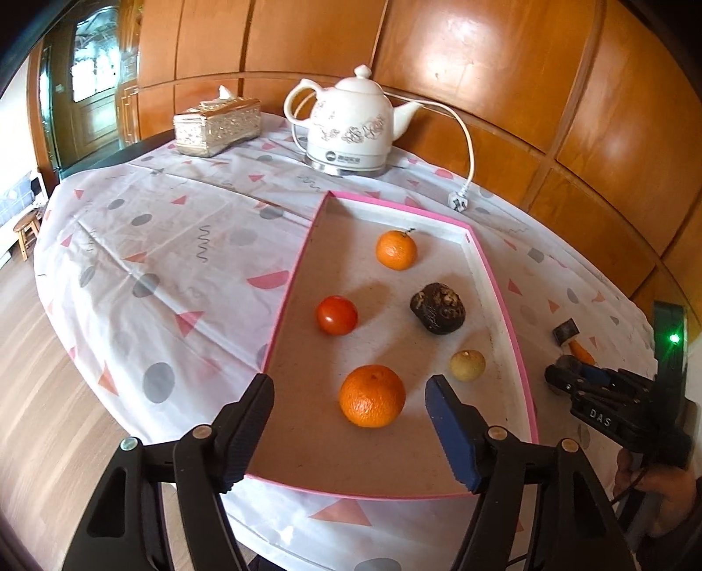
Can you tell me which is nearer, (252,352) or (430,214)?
(252,352)

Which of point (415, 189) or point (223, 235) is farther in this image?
point (415, 189)

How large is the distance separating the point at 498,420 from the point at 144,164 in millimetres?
691

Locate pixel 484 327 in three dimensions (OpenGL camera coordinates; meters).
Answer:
(0.130, -0.021, -0.235)

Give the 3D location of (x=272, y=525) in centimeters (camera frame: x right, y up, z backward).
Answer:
(-4.6, -13.3, -11.7)

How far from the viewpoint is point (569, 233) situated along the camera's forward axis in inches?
15.81

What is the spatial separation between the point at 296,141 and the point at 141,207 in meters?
0.315

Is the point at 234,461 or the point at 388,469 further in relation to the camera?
the point at 388,469

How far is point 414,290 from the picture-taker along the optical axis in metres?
0.247

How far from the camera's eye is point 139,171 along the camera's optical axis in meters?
0.358

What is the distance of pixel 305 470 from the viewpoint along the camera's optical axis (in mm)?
134

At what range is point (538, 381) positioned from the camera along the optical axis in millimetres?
209

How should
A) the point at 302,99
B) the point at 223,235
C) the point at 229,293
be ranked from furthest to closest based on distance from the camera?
the point at 302,99 > the point at 223,235 > the point at 229,293

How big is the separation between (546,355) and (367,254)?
0.745ft

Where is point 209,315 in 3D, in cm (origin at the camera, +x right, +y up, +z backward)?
(-10.9, -0.8, -19.3)

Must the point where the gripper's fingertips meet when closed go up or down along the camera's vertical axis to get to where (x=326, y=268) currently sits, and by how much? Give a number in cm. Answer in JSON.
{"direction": "up", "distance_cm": 6.8}

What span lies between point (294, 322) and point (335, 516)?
0.139m

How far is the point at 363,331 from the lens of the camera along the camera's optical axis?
0.677ft

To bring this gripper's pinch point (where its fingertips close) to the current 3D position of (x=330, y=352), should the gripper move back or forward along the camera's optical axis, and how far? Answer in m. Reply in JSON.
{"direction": "forward", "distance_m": 0.059}

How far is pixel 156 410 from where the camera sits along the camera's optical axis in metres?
0.140

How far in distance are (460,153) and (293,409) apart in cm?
51.7

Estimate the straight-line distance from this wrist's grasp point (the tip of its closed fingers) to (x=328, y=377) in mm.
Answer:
50

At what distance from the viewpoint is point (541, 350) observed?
0.238m

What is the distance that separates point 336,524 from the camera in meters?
0.119

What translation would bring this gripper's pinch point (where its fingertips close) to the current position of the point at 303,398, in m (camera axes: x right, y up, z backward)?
(-0.028, -0.024, -0.033)

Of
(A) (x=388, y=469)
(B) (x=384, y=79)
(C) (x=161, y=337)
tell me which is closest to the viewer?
(A) (x=388, y=469)

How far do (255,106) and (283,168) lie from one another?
0.221m
